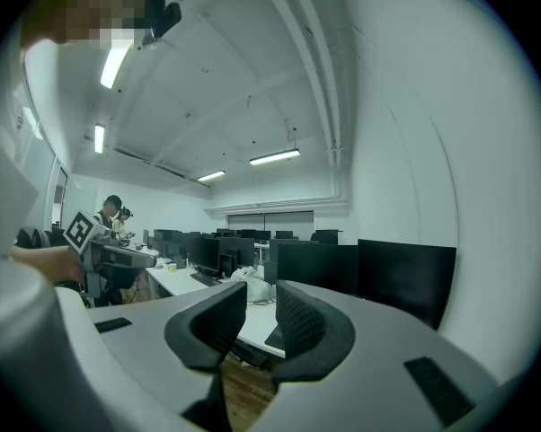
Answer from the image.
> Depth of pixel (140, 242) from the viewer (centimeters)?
297.4
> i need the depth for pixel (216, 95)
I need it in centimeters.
175.6
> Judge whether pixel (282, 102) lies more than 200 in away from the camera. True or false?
false
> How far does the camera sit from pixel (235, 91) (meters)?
1.716
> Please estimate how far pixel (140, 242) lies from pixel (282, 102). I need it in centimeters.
495.2
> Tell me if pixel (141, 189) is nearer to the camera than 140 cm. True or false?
false
